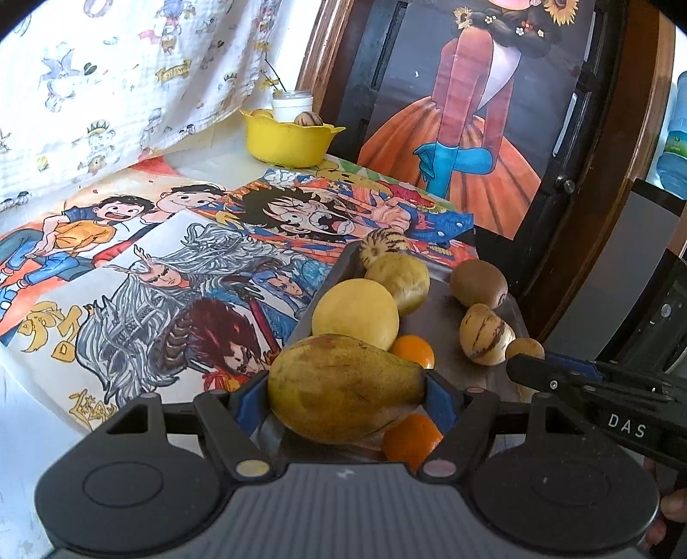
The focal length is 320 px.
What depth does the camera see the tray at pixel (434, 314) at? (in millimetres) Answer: About 294 mm.
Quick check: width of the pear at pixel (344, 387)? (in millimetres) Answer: Roughly 59 mm.
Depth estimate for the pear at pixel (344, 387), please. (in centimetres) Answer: Maybe 11.7 cm.
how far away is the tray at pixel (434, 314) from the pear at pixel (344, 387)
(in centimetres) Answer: Straight line: 19.7 cm.
